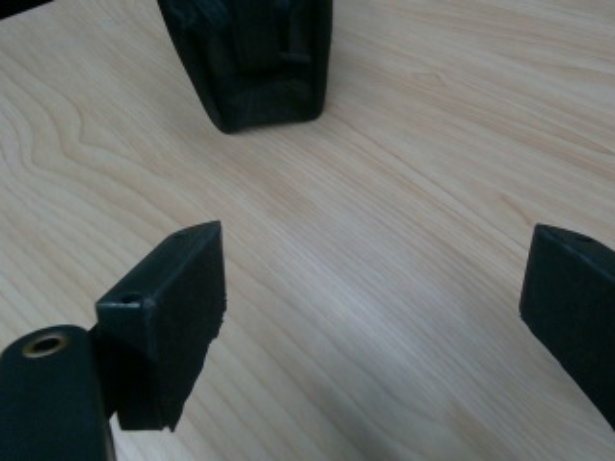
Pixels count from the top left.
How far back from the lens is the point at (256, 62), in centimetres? 18.7 cm
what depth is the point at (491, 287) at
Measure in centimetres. 15.1 cm
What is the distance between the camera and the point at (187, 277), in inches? 3.2 in
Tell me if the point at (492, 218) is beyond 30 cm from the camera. No
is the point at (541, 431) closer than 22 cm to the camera Yes
